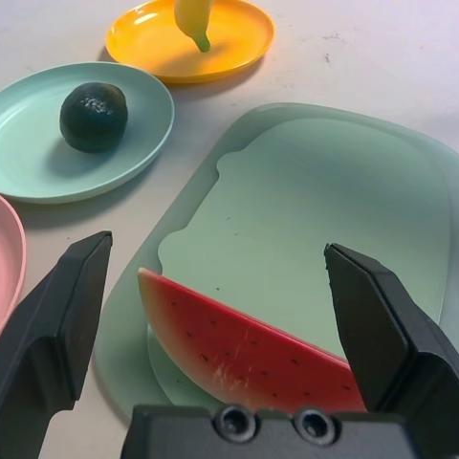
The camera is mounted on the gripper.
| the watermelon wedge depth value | 16.9 cm. |
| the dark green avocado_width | 5.5 cm. |
